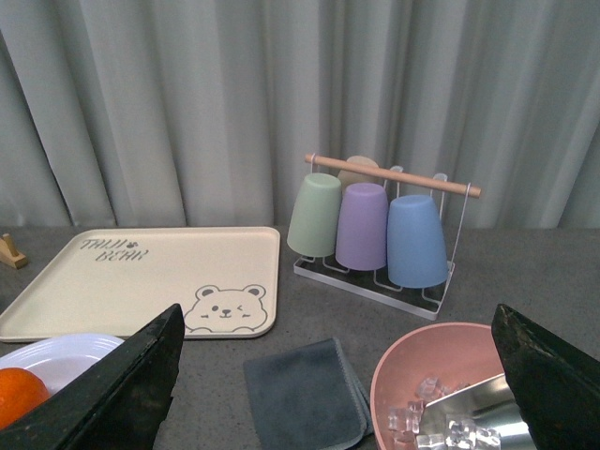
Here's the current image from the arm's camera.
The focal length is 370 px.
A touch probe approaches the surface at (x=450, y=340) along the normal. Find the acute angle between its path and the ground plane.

About 10 degrees

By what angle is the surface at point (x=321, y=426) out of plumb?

About 87 degrees

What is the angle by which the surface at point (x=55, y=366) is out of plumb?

About 52 degrees

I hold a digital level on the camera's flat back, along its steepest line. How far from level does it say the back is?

About 61 degrees

